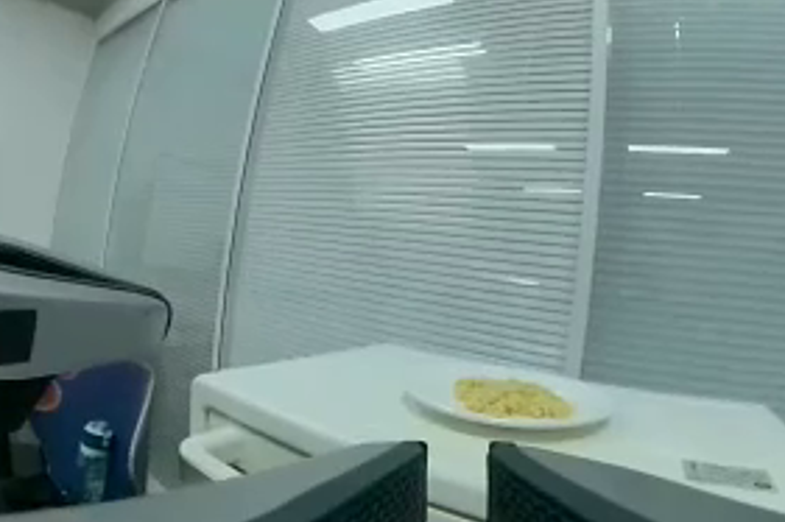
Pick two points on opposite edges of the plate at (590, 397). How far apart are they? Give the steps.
Actual size ≈ 14.1 cm
Edge pixels: (408, 391), (609, 407)
Size in pixels = √((609 - 408)² + (407 - 391)²) = 202 px
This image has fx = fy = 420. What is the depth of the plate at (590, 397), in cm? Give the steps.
Depth = focal length · actual size / size in pixels = 420 · 14.1 / 202 = 29.3 cm
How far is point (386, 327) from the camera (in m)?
0.967
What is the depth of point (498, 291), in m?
0.860
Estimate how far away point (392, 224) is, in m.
0.994
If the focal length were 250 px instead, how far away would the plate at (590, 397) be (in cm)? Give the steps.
Depth = focal length · actual size / size in pixels = 250 · 14.1 / 202 = 17.5 cm
